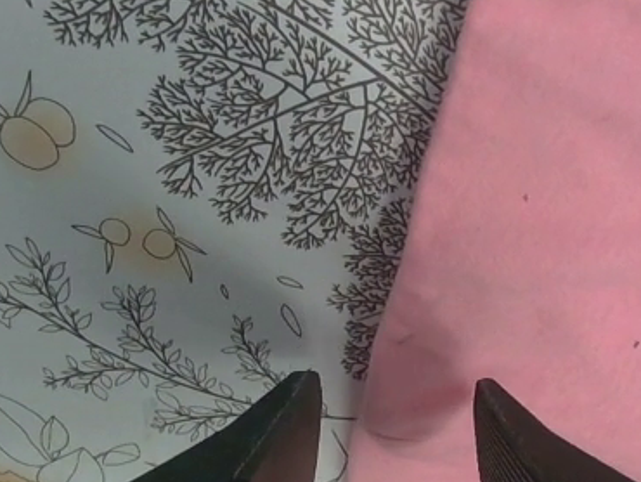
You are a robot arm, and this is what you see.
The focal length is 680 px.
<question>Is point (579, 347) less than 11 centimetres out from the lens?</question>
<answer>no</answer>
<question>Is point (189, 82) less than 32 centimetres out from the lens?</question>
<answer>yes</answer>
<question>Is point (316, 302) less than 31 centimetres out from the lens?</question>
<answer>yes</answer>
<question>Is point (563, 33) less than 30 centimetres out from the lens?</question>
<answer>yes</answer>
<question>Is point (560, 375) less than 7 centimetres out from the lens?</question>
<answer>no</answer>
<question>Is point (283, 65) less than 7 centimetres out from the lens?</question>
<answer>no</answer>
